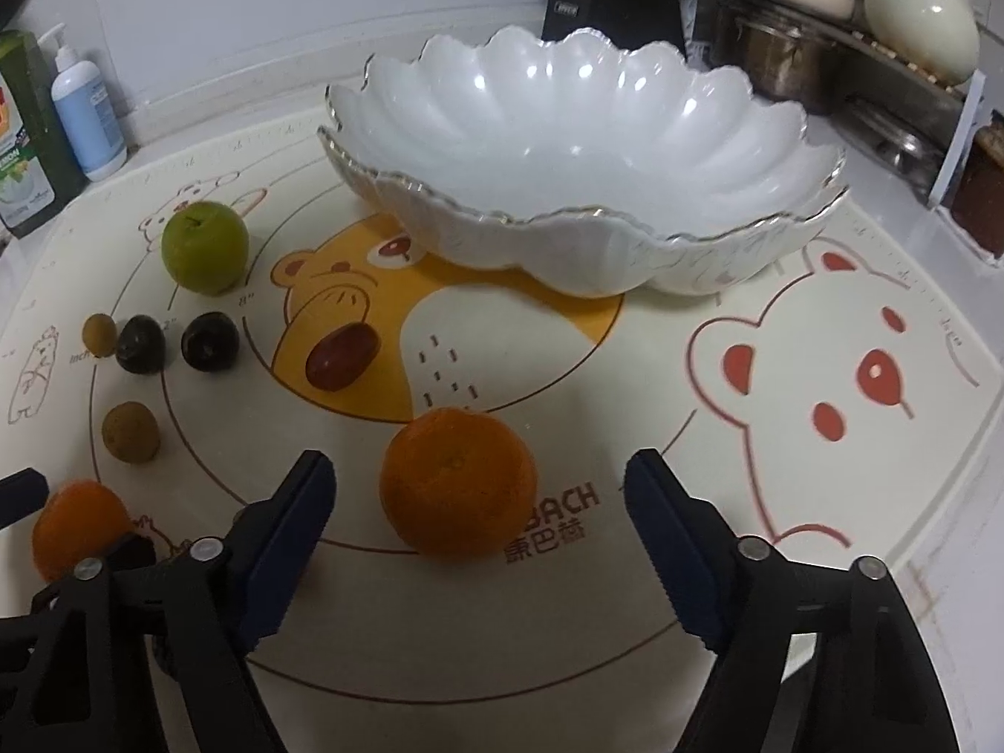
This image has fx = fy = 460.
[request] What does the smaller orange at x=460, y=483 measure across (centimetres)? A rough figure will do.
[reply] 4 cm
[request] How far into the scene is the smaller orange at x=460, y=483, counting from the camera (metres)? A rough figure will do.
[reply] 0.11 m
